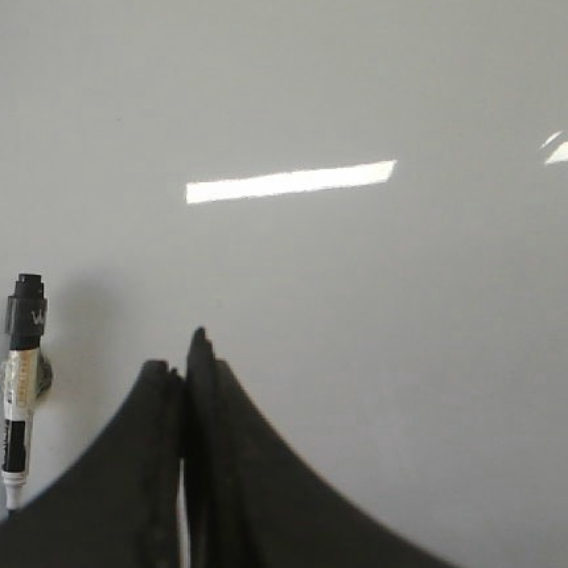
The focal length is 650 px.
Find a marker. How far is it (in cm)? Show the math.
Location: (23, 374)
Edge pixels: (27, 274), (27, 476)
Apparent span = 476 - 274 = 202 px
True span: about 11.4 cm
Depth = focal length * true span / apparent span = 650 * 11.4 / 202 = 36.7 cm
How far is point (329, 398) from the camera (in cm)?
39.3
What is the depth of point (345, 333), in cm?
39.3
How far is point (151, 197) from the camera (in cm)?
38.6
